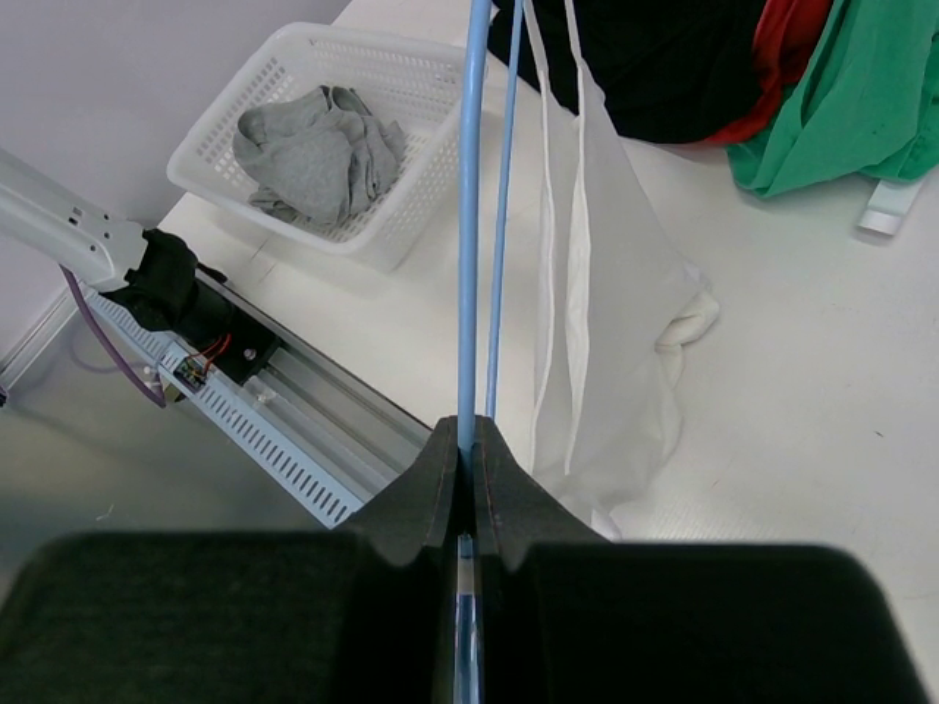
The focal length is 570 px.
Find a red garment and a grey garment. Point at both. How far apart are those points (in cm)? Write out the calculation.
Red garment: pixel (790, 25), depth ≈ 42.0 cm
Grey garment: pixel (320, 157), depth ≈ 65.0 cm
Offset in the image plane ≈ 40.9 cm
Depth offset = 65.0 - 42.0 = 23.0 cm
Distance = √(offset in the image plane² + depth offset²) = √(40.9² + 23.0²) = 46.9 cm
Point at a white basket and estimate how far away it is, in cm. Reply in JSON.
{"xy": [408, 81], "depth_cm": 66.6}
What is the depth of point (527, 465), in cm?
49.9
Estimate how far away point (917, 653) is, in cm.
36.6
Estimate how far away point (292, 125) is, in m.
0.661
